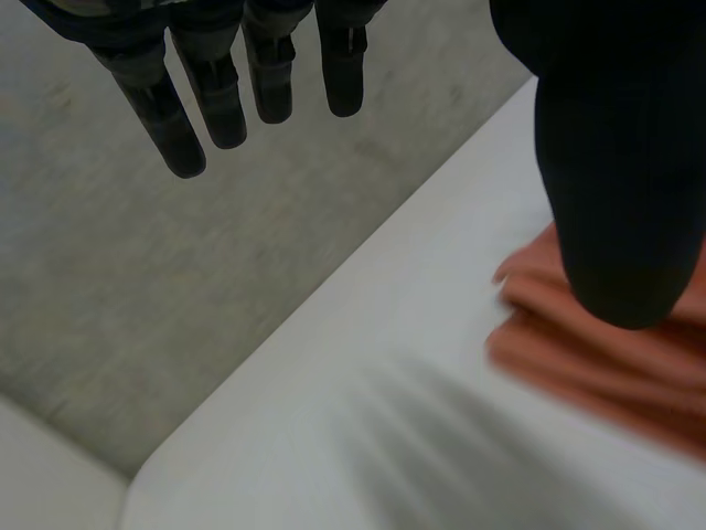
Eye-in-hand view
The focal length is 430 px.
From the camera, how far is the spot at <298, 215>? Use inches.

25.8 in

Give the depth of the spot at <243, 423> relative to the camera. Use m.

0.495 m

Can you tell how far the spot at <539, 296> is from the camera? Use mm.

316 mm

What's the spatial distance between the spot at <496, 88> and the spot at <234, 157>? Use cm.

46.7 cm

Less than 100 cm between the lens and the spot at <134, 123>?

yes

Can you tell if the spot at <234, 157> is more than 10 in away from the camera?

yes

